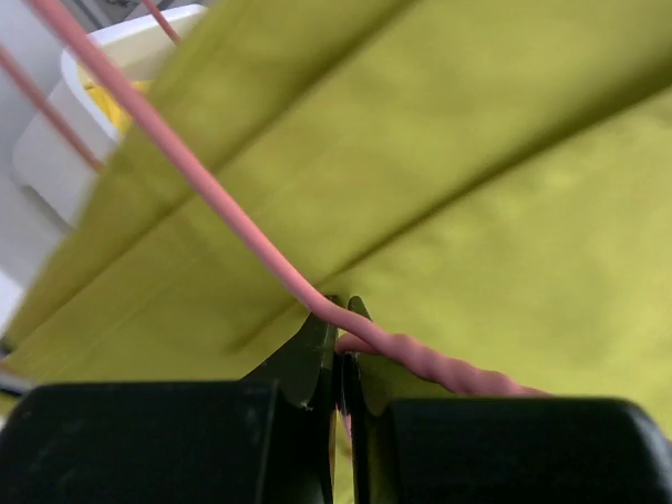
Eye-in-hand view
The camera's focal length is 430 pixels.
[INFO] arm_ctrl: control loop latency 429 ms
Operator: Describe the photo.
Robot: A black gripper holds a twisted pink wire hanger in front of creased olive-yellow fabric, with a white container behind.
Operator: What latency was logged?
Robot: The logged control loop latency was 429 ms.
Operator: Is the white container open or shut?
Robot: Open at the top
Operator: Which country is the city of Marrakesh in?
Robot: Marrakesh is in Morocco.
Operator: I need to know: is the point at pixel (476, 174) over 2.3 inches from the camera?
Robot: yes
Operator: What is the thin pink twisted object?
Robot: It looks like a coated wire clothes hanger.
